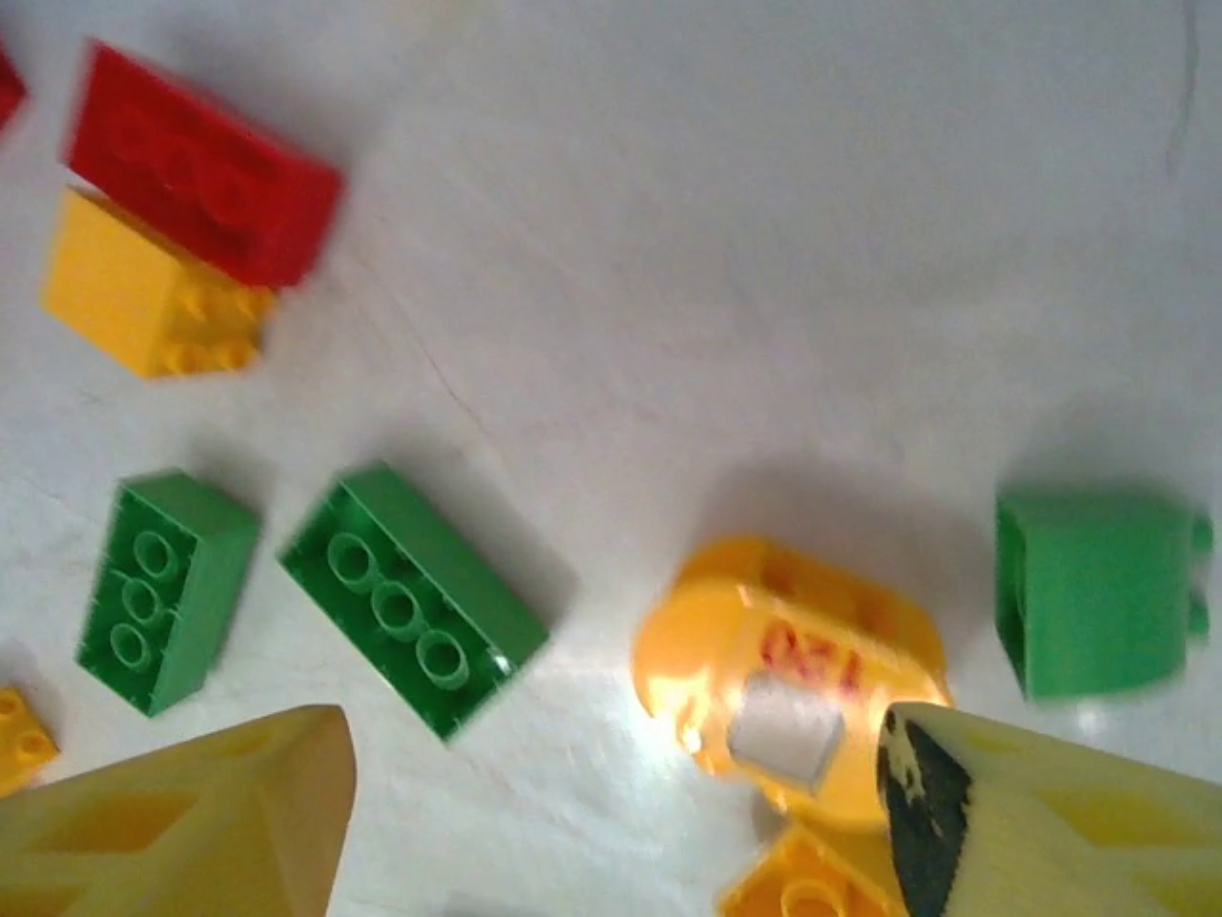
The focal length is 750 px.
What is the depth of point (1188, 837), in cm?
6.3
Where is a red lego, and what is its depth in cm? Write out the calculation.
Location: (180, 161)
Edges: (82, 104), (319, 244)
Span in pixels = √((319 - 82)² + (244 - 104)²) = 275 px
Actual span ≈ 6.5 cm
Depth = focal length · actual span / span in pixels = 750 · 6.5 / 275 = 17.7 cm
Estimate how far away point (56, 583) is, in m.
0.25
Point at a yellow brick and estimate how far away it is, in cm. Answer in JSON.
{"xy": [125, 287], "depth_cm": 17.6}
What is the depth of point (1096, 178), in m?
0.14
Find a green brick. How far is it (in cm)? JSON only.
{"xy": [180, 539], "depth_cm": 20.2}
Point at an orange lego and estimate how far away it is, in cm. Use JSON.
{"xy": [774, 658], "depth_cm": 14.1}
